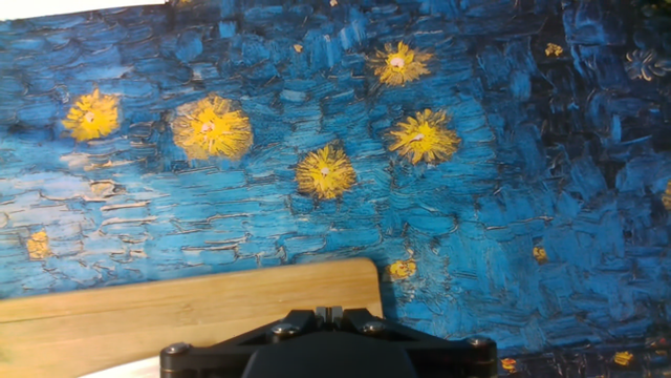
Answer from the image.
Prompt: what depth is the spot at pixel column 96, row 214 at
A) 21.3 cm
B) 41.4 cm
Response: B

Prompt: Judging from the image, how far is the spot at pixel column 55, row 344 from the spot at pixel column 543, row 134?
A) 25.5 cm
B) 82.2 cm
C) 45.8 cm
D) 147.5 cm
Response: C

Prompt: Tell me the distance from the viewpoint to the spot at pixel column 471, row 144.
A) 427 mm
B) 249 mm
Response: A

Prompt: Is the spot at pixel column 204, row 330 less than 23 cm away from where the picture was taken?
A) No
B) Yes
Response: A

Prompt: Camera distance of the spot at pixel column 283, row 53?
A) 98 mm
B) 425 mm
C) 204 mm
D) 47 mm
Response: B

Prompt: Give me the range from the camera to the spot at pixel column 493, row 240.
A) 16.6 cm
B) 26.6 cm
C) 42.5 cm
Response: C

